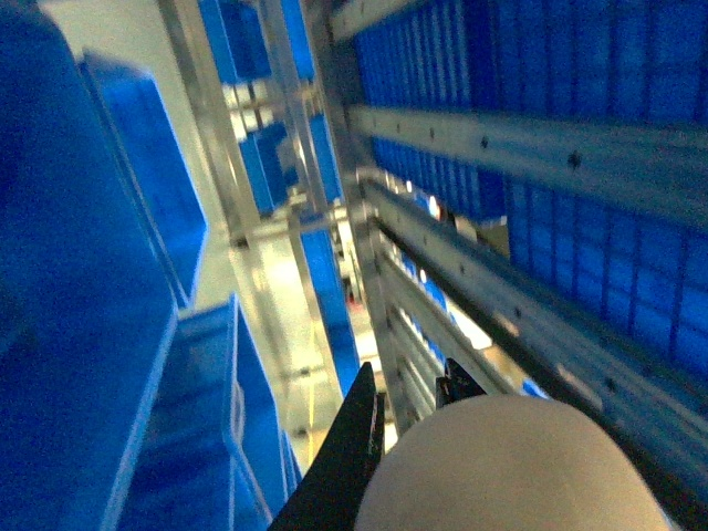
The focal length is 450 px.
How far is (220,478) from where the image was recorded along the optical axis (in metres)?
0.596

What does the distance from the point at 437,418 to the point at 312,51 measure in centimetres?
89.0

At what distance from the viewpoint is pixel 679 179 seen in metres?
0.238

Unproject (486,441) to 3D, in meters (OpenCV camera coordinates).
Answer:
(0.021, 0.028, 0.076)

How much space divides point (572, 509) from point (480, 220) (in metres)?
0.490

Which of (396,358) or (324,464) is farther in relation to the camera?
(396,358)

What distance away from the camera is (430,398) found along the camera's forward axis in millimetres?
1023

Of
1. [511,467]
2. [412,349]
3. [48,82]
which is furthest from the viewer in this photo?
[412,349]

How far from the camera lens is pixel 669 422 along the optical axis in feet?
0.992

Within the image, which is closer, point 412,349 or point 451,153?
point 451,153

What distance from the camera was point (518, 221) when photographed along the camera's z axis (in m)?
0.459

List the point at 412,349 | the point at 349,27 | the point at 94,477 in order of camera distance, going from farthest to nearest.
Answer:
the point at 412,349 → the point at 349,27 → the point at 94,477

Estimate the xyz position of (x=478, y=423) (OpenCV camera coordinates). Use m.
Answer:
(0.020, 0.026, 0.080)

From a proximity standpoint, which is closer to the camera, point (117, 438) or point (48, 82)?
point (117, 438)

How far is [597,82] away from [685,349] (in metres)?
0.186

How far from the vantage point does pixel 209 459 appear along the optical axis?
2.050 ft

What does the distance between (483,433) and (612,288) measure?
1.072ft

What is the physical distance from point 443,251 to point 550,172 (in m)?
0.273

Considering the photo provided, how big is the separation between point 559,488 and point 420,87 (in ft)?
1.972

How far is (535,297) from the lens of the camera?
41.8cm

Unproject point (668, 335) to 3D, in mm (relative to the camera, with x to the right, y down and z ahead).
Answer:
(210, 41, 306)

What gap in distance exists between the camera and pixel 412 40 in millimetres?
575

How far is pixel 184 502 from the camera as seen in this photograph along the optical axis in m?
0.574
